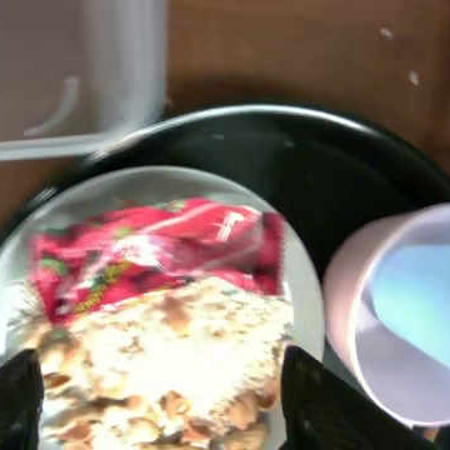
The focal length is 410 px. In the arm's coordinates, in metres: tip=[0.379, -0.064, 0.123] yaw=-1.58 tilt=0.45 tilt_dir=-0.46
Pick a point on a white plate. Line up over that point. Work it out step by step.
White plate: pixel (154, 185)
Spot straight below the gripper: (118, 284)
Gap right in the picture ≈ 0.019 m
Gap up in the picture ≈ 0.048 m
Picture right, in the arm's axes = (cos(yaw), sin(yaw)) = (cos(-1.58), sin(-1.58)) = (-0.009, -1.000)
Picture up, in the arm's axes = (-sin(yaw), cos(yaw)) = (1.000, -0.009)
Move = gap right * picture right + gap up * picture up = 0.019 * (-0.009, -1.000) + 0.048 * (1.000, -0.009) = (0.048, -0.019) m
Target = tip + move = (0.379, -0.064) + (0.048, -0.019) = (0.427, -0.083) m
Length of the move = sqrt(0.048^2 + (-0.019)^2) = 0.052 m
Lined up to begin with (within 0.02 m)? 0.052 >= 0.02, so no
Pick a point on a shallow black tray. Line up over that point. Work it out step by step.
Shallow black tray: pixel (336, 173)
Spot straight below the gripper: (118, 284)
Gap right in the picture ≈ 0.135 m
Gap up in the picture ≈ 0.059 m
Picture right, in the arm's axes = (cos(yaw), sin(yaw)) = (cos(-1.58), sin(-1.58)) = (-0.009, -1.000)
Picture up, in the arm's axes = (-sin(yaw), cos(yaw)) = (1.000, -0.009)
Move = gap right * picture right + gap up * picture up = 0.135 * (-0.009, -1.000) + 0.059 * (1.000, -0.009) = (0.058, -0.136) m
Target = tip + move = (0.379, -0.064) + (0.058, -0.136) = (0.437, -0.200) m
Length of the move = sqrt(0.058^2 + (-0.136)^2) = 0.148 m
Lined up to begin with (within 0.02 m)? 0.148 >= 0.02, so no
